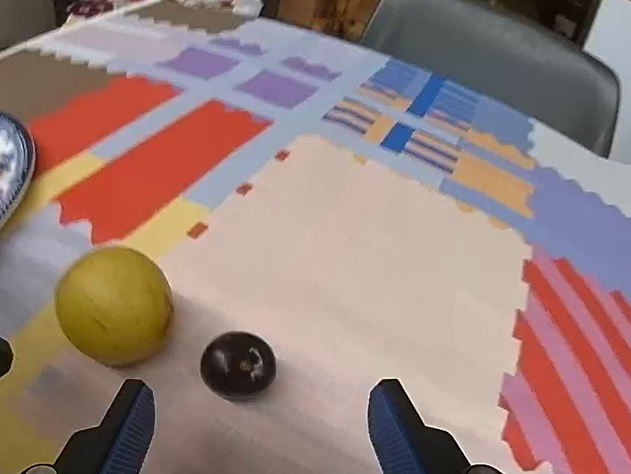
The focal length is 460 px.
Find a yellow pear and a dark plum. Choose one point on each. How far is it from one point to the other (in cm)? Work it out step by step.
Yellow pear: pixel (115, 307), depth ≈ 16.2 cm
Dark plum: pixel (238, 365), depth ≈ 17.0 cm
Offset across the image ≈ 5.1 cm
Depth offset = 17.0 − 16.2 = 0.8 cm
Total distance = √(offset across the image² + depth offset²) = √(5.1² + 0.8²) = 5.2 cm
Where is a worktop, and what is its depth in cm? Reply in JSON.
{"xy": [365, 238], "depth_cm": 26.5}
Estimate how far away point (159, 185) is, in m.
0.276
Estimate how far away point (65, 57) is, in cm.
41.0
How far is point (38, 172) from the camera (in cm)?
27.3
